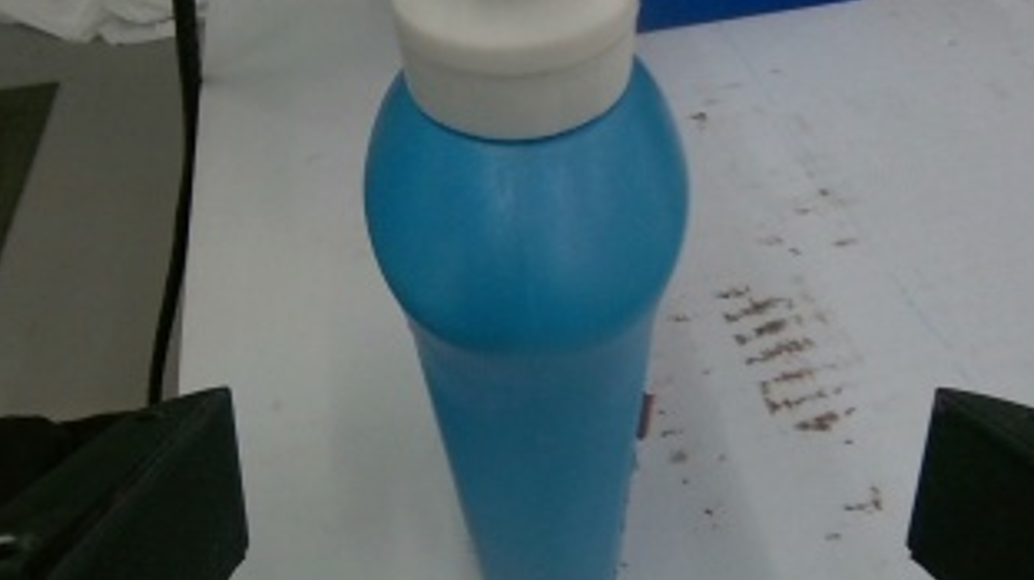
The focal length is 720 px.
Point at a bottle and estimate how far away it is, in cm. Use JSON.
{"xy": [528, 167], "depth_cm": 9.8}
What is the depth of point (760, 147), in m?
0.349
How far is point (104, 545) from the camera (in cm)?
6.5
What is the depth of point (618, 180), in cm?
10.3
